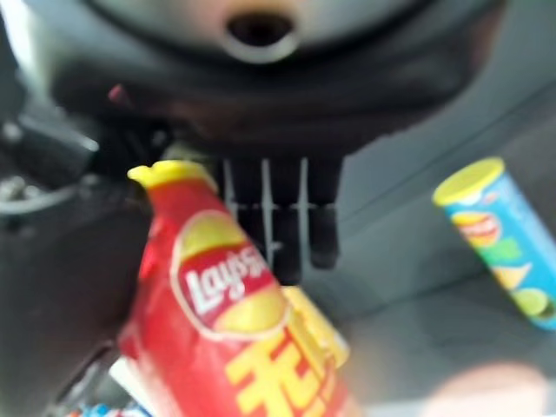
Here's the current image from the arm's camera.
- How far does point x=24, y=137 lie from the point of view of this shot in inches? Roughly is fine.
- around 4 in
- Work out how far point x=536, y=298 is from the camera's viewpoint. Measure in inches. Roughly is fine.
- around 11 in
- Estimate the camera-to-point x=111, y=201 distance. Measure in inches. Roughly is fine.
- around 2 in
